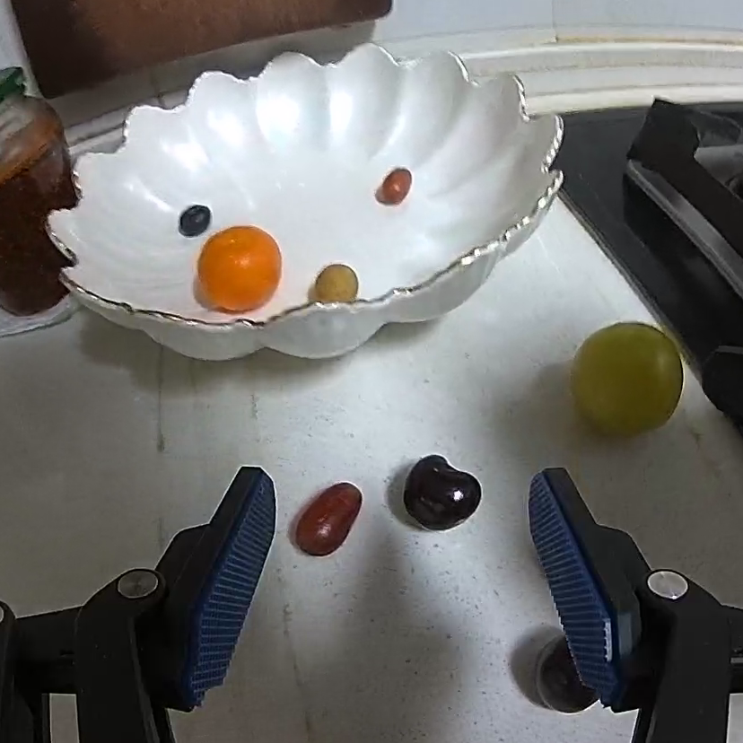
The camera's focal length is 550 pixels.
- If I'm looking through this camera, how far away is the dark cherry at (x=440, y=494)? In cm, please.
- About 19.3cm from the camera.
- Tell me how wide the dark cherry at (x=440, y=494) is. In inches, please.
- About 1.1in across.
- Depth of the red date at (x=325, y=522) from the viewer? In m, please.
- Roughly 0.196m.
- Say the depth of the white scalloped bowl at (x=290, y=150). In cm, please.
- 38.2cm from the camera.
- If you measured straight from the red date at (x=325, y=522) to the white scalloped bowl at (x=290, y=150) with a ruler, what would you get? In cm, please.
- Approximately 28.1cm.
